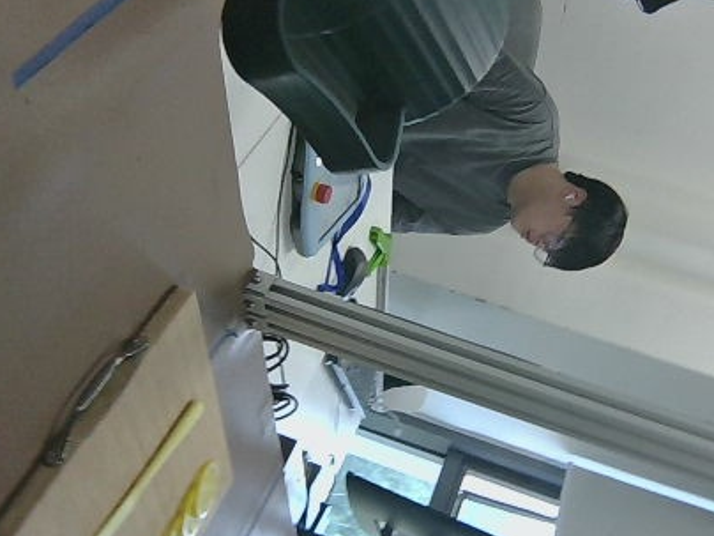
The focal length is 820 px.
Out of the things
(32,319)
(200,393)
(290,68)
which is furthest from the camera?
(200,393)

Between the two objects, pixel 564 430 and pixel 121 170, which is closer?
pixel 121 170

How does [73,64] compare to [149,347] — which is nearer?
[73,64]

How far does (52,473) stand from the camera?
599mm

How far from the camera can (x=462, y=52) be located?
260 mm

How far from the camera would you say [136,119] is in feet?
1.88

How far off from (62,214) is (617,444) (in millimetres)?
512

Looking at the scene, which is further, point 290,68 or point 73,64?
point 73,64

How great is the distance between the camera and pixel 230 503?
1019mm

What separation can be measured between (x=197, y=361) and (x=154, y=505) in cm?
13.6

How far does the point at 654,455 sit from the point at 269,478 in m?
0.58

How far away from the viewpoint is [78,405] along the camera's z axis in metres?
0.62

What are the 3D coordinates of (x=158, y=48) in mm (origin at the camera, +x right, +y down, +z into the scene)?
(-134, -149, 570)

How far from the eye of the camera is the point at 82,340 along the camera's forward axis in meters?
0.60

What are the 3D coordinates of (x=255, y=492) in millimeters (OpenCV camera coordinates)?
(-132, 295, 1108)

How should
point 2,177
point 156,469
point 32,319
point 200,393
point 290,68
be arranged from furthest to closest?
point 200,393
point 156,469
point 32,319
point 2,177
point 290,68

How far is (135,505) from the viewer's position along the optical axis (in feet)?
2.40

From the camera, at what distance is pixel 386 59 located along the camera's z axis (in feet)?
0.83

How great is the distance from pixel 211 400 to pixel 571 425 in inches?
13.65

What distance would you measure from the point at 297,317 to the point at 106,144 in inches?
12.86

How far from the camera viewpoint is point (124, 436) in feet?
2.21

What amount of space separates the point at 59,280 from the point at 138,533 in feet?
1.00

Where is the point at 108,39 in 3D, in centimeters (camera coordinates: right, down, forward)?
(-15.2, -14.0, 51.7)
